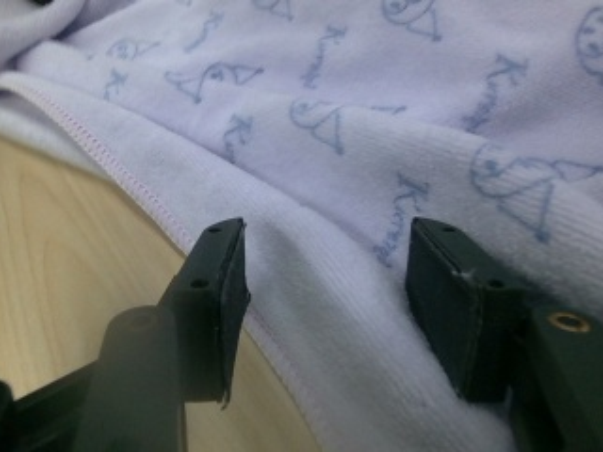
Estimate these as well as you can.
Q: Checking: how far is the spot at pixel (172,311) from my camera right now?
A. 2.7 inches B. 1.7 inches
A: A. 2.7 inches
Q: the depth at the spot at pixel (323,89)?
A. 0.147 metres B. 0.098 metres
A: A. 0.147 metres
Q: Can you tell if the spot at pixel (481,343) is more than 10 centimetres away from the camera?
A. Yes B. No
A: B. No
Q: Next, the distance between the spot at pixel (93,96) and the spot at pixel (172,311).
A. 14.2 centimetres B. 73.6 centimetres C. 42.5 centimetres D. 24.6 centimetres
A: A. 14.2 centimetres
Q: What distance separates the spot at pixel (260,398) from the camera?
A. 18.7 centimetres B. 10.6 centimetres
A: B. 10.6 centimetres
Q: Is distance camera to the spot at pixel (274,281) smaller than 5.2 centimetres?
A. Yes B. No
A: B. No
